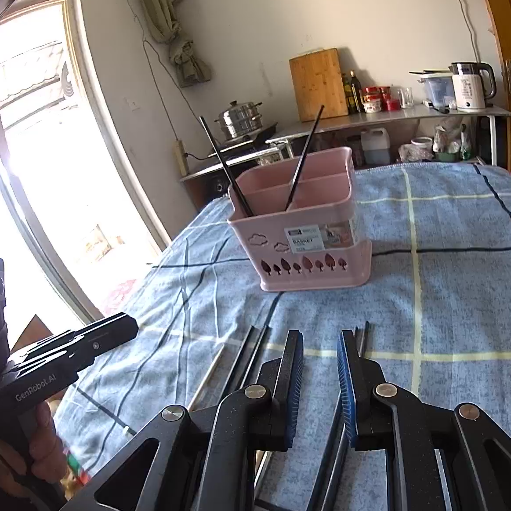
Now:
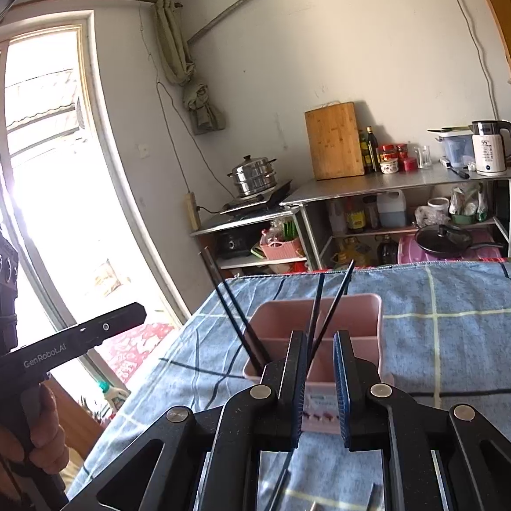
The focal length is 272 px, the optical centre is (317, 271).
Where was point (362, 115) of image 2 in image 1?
[345, 60]
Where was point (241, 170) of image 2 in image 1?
[227, 114]
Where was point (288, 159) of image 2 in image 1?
[274, 104]
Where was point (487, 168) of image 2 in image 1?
[467, 105]
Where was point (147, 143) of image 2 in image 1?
[135, 97]
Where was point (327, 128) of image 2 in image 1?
[311, 73]
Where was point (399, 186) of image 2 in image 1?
[381, 121]
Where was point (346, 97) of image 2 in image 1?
[329, 44]
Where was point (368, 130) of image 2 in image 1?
[351, 74]
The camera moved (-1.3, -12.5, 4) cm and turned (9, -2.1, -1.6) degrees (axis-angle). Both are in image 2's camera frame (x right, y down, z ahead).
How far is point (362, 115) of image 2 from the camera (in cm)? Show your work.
Match in image 1: (345, 60)
Lens distortion: too large to triangulate
Depth by eye ~ 135.5 cm
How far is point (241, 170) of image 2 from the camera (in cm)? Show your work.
Match in image 1: (227, 114)
Lens distortion: too large to triangulate
Depth by eye ~ 139.2 cm
